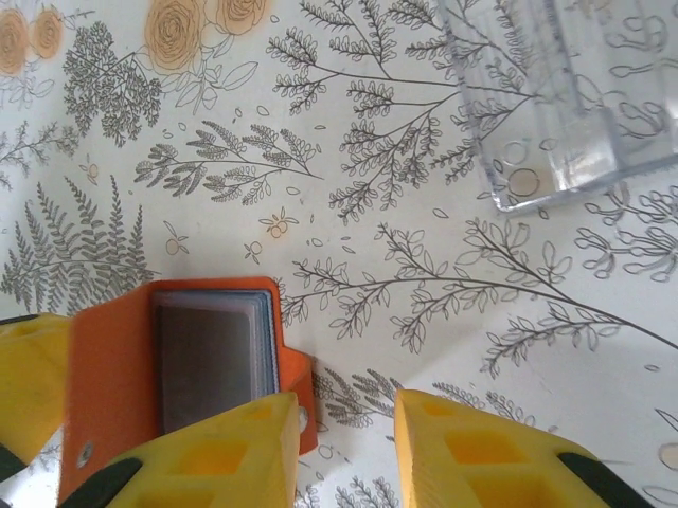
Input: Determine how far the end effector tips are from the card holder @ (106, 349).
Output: 11.4cm
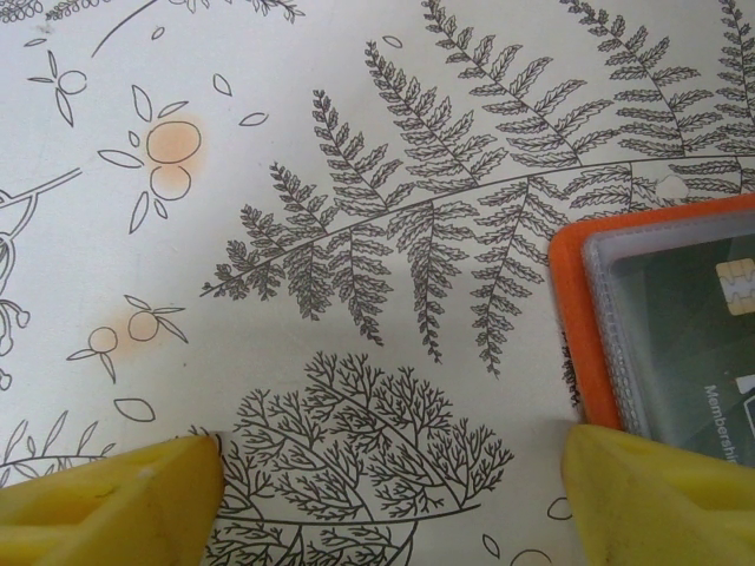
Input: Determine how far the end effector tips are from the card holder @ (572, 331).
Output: 4.6cm
